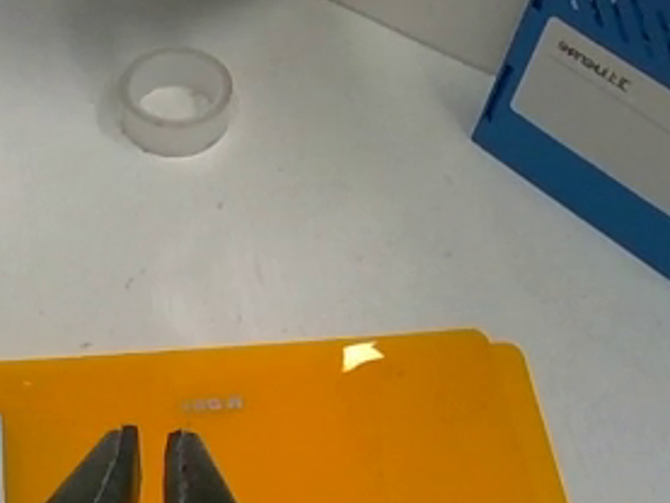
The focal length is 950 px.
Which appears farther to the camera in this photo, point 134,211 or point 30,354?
point 134,211

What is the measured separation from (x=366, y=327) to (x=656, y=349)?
0.120 m

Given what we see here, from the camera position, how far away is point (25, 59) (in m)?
0.449

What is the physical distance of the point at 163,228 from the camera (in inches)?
15.86

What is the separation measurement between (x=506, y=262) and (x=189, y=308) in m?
0.138

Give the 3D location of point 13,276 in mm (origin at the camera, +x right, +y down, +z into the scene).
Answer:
(-132, 10, 376)

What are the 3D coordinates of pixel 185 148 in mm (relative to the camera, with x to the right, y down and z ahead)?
(-68, -45, 425)

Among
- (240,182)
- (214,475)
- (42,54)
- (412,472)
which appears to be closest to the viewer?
(214,475)

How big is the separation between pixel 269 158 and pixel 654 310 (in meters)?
0.177

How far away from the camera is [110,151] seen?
0.424 m

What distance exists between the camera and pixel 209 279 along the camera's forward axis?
391 millimetres

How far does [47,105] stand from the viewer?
0.433 meters

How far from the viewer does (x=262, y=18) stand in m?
0.490

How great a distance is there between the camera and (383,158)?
1.464 feet

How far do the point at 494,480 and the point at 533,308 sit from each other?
83mm

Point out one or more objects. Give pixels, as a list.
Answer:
- clear tape roll (177,97)

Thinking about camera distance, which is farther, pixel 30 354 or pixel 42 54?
pixel 42 54

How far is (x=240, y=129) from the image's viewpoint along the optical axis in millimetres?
444
